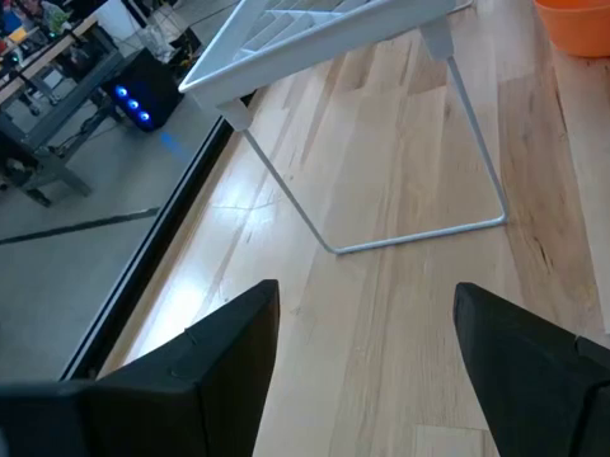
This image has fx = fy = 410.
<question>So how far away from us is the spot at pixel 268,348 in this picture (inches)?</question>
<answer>Roughly 3.7 in from the viewpoint.</answer>
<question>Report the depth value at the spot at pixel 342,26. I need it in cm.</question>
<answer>Somewhere near 17.5 cm.</answer>
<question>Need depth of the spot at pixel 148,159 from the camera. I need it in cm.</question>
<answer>Around 283.2 cm.</answer>
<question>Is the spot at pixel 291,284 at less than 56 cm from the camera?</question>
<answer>Yes</answer>
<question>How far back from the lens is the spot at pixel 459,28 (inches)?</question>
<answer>It's 16.9 in away.</answer>
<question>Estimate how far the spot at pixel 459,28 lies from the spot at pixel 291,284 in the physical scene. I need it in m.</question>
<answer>Roughly 0.332 m in a straight line.</answer>
